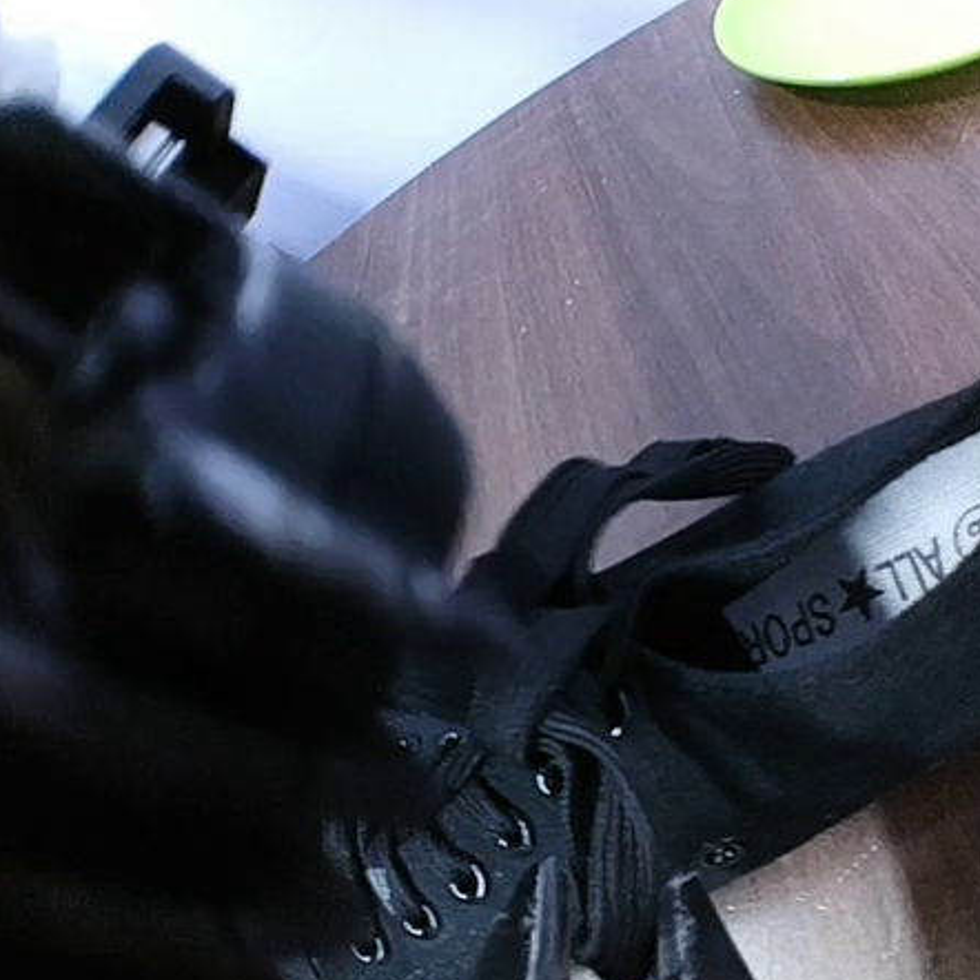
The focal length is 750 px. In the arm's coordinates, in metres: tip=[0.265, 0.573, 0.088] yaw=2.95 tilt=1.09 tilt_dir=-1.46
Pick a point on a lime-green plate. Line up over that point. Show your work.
Lime-green plate: at (808, 25)
Spot straight below the gripper: (764, 904)
Offset right in the image ≈ 0.077 m
Offset up in the image ≈ 0.298 m
Image right, in the arm's axes = (cos(yaw), sin(yaw)) = (cos(2.95), sin(2.95)) = (-0.982, 0.190)
Image up, in the arm's axes = (-sin(yaw), cos(yaw)) = (-0.190, -0.982)
Move = offset right × image right + offset up × image up = 0.077 × (-0.982, 0.190) + 0.298 × (-0.190, -0.982) = (-0.132, -0.278) m
New position = tip + move = (0.265, 0.573) + (-0.132, -0.278) = (0.133, 0.295) m
Length of the move = √((-0.132)² + (-0.278)²) = 0.308 m
Lined up to begin with (within 0.02 m)? 0.308 ≥ 0.02, so no
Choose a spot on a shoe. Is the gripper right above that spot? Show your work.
Shoe: at (865, 606)
Spot straight below the gripper: (764, 904)
Offset right in the image ≈ 0.034 m
Offset up in the image ≈ 0.054 m
Image right, in the arm's axes = (cos(yaw), sin(yaw)) = (cos(2.95), sin(2.95)) = (-0.982, 0.190)
Image up, in the arm's axes = (-sin(yaw), cos(yaw)) = (-0.190, -0.982)
Move = offset right × image right + offset up × image up = 0.034 × (-0.982, 0.190) + 0.054 × (-0.190, -0.982) = (-0.044, -0.047) m
New position = tip + move = (0.265, 0.573) + (-0.044, -0.047) = (0.221, 0.526) m
Length of the move = √((-0.044)² + (-0.047)²) = 0.064 m
Lined up (within 0.02 m)? 0.064 ≥ 0.02, so no
